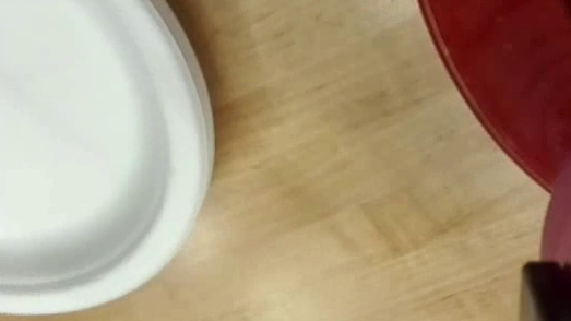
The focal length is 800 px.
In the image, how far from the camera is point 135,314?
318 millimetres

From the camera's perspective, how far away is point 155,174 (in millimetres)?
266

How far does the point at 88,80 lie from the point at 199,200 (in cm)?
4.8

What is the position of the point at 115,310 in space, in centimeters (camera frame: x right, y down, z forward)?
(-6.4, 5.8, 31.9)

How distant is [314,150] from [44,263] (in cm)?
10.3

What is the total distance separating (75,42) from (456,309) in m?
0.155

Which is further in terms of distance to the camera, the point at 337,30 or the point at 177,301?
the point at 177,301

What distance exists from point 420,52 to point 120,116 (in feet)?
0.311

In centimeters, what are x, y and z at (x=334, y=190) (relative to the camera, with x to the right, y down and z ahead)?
(1.7, 1.0, 27.1)

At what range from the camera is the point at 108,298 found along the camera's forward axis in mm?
285

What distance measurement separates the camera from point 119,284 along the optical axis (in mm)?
281

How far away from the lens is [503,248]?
0.883 ft

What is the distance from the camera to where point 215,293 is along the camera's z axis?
1.000ft

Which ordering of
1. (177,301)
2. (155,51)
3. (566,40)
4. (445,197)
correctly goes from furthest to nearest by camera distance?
(177,301), (445,197), (155,51), (566,40)

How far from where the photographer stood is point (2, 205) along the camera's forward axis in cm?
28.9

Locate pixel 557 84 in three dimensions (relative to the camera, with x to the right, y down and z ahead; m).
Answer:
(0.075, -0.022, 0.216)

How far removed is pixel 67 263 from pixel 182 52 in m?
0.094

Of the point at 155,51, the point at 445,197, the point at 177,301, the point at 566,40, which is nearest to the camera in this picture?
the point at 566,40

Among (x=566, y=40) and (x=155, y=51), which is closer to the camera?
(x=566, y=40)

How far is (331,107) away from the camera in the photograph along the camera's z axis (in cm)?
25.5

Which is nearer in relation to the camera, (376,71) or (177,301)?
(376,71)

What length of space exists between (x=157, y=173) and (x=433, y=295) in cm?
10.5

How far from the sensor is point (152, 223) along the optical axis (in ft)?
0.882
